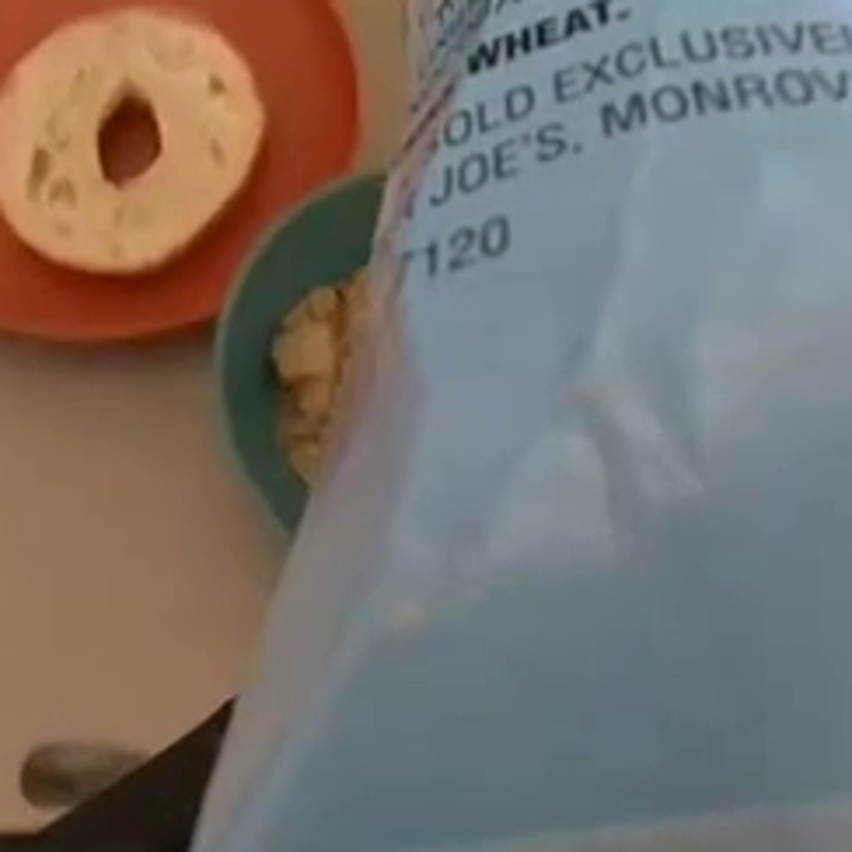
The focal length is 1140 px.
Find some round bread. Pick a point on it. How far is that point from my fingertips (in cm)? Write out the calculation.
Where the fingertips would meet: pixel (584, 593), depth ≈ 10.9 cm
Round bread: pixel (103, 228), depth ≈ 40.8 cm
Forward = object depth − fingertip depth = 40.8 − 10.9 = 29.9 cm
Right of the fingertips ≈ -14.4 cm
Down from the fingertips ≈ -8.0 cm
Total distance = √(forward² + right² + down²) = √(29.9² + (-14.4)² + (-8.0)²) = 34.1 cm
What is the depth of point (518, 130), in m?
0.074
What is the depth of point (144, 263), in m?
0.410
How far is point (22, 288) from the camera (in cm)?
40.2
